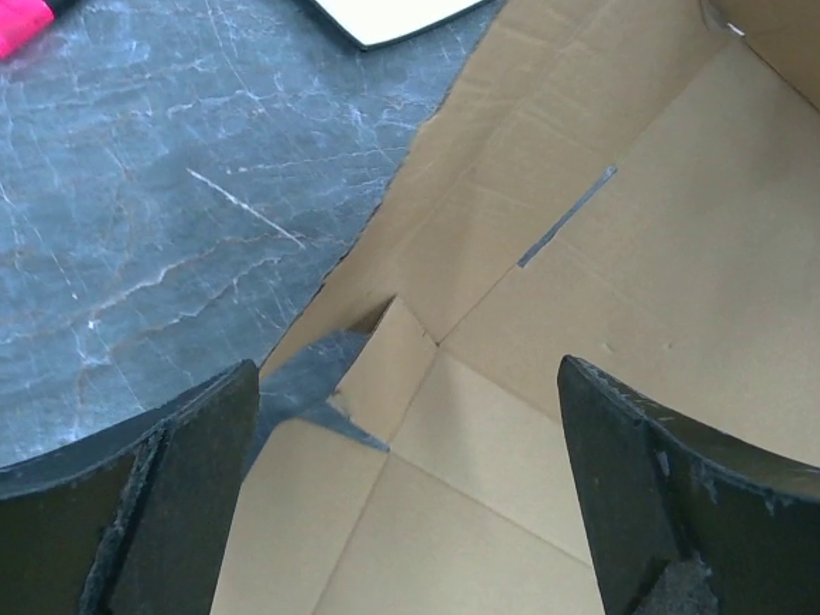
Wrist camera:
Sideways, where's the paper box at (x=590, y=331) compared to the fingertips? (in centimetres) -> 8.6 centimetres to the right
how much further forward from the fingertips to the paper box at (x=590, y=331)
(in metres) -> 0.078 metres
